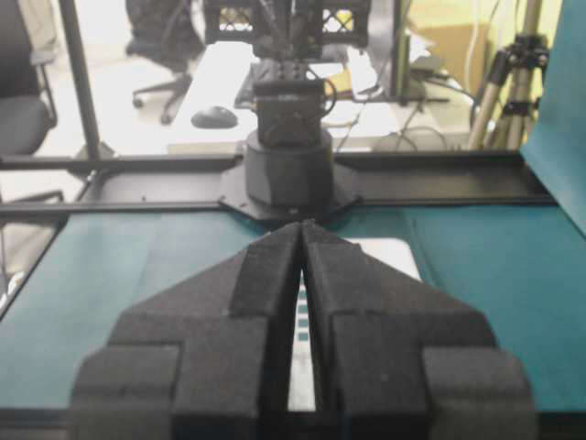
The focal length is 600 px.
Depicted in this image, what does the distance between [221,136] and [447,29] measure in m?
0.793

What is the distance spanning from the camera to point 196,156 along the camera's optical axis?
2.975 ft

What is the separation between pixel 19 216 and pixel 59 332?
0.263 m

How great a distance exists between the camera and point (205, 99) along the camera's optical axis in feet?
4.149

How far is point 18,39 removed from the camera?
1712mm

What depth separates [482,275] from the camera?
2.079ft

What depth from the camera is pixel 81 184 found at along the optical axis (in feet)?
2.988

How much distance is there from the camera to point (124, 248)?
705 mm

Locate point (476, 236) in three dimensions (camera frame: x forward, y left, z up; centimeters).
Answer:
(70.4, -22.9, -1.1)

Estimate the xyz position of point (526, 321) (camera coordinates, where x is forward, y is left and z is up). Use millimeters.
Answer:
(568, -234, -92)

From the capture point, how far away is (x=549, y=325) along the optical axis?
0.561 m

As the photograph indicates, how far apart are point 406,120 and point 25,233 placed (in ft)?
2.526

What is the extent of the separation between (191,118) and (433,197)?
571 millimetres

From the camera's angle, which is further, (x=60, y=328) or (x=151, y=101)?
(x=151, y=101)

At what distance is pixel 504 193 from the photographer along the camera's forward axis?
0.808 metres

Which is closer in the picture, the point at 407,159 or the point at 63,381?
the point at 63,381

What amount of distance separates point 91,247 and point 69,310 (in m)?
0.121

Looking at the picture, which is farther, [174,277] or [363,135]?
[363,135]

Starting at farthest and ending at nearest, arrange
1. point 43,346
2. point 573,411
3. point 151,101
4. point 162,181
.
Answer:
point 151,101
point 162,181
point 43,346
point 573,411

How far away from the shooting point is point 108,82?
292.3 cm

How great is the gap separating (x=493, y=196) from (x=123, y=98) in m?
2.277

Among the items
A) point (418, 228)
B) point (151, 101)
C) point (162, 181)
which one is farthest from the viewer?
point (151, 101)

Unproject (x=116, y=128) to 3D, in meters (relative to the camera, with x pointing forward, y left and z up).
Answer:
(2.440, 0.717, 0.415)
